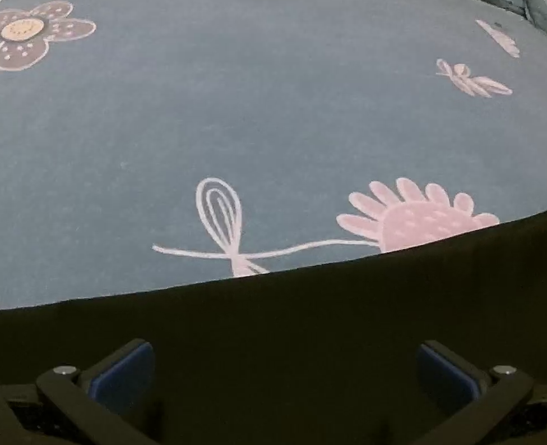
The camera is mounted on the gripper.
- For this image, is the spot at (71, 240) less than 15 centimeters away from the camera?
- no
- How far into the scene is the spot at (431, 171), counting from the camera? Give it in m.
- Maybe 0.33 meters.
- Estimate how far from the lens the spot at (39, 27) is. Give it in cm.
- Looks like 38 centimeters.
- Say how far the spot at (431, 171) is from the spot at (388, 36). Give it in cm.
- I get 27 centimeters.
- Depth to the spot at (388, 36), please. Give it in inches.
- I'd say 20 inches.
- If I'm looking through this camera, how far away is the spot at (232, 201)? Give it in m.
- The depth is 0.26 meters.
